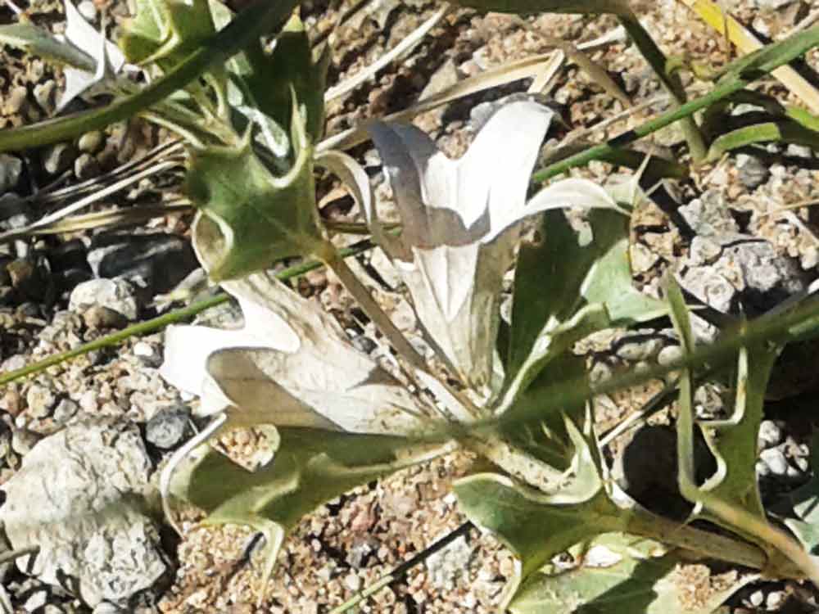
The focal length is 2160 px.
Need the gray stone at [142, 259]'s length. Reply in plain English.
Somewhere around 1.9 centimetres.
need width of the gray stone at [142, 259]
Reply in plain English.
The gray stone at [142, 259]: about 0.9 centimetres.
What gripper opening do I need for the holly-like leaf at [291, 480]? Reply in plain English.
2.2 centimetres, roughly.
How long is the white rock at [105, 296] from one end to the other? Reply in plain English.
1.1 centimetres.
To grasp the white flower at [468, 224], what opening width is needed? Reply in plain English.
Something like 3.4 centimetres.
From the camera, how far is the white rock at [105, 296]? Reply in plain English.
Somewhere near 37.3 centimetres.
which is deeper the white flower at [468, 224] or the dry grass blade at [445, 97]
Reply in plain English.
Farther: the dry grass blade
